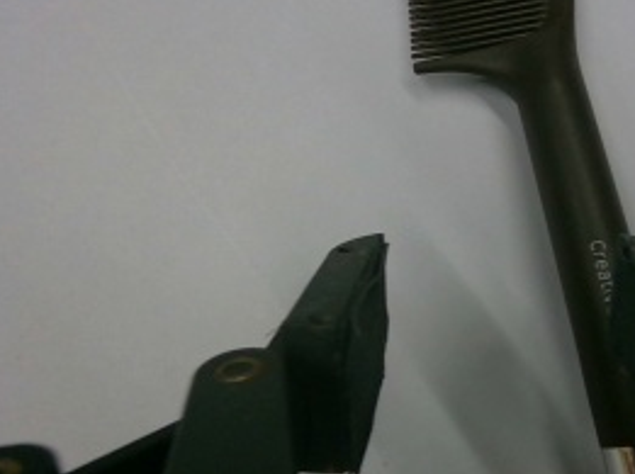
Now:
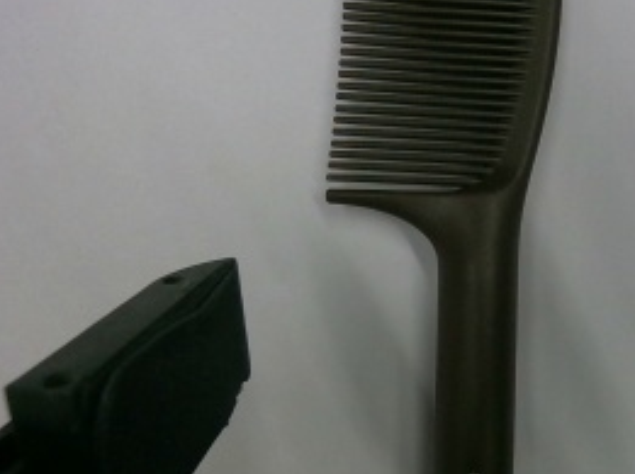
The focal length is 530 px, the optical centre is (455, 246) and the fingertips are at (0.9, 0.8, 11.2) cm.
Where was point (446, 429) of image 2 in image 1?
[554, 217]
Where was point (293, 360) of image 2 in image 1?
[409, 215]
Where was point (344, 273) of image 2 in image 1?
[438, 138]
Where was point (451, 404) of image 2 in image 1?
[560, 199]
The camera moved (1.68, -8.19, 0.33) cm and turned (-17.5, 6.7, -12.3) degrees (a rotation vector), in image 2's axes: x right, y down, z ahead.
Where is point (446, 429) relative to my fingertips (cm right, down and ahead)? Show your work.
Match in image 1: (554, 217)
Lens distortion: small
Without the rotation = (554, 217) rotated by (17.5, -6.7, 12.3) degrees = (517, 66)
Shift in y = 66 - 429 = -363 px
Pixels from centre = 66 - 246 = -180 px
Depth = (focal length * move down - pixels from centre * move ahead) / shift = (530 * (-8.19) - (-180) * 0.33) / (-363) = (-4340.7 - (-59.4)) / (-363) = -4281.3 / (-363) = 11.8 cm
Right of the camera = (x - centre x) * depth / focal length = (446 - 455) * 11.8 / 530 = -0.2 cm
Down from the camera = (y - centre y) * depth / focal length = (429 - 246) * 11.8 / 530 = 4.1 cm
Offset = (right, down, depth) - fingertips = (-0.2, 4.1, 11.8) - (0.9, 0.8, 11.2) = (-1.1, 3.3, 0.6) cm
Is that point where the fingertips would close? no
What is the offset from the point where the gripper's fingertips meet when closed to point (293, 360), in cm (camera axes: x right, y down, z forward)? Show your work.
Match in image 1: (409, 215)
Lens distortion: small
Without the rotation = (409, 215) rotated by (17.5, -6.7, 12.3) degrees = (367, 26)
Shift in y = 26 - 360 = -334 px
Pixels from centre = 26 - 246 = -220 px
Depth = (focal length * move down - pixels from centre * move ahead) / shift = (530 * (-8.19) - (-220) * 0.33) / (-334) = (-4340.7 - (-72.6)) / (-334) = -4268.1 / (-334) = 12.8 cm
Right of the camera = (x - centre x) * depth / focal length = (293 - 455) * 12.8 / 530 = -3.9 cm
Down from the camera = (y - centre y) * depth / focal length = (360 - 246) * 12.8 / 530 = 2.8 cm
Offset = (right, down, depth) - fingertips = (-3.9, 2.8, 12.8) - (0.9, 0.8, 11.2) = (-4.8, 2.0, 1.6) cm
Is that point where the fingertips would close? no
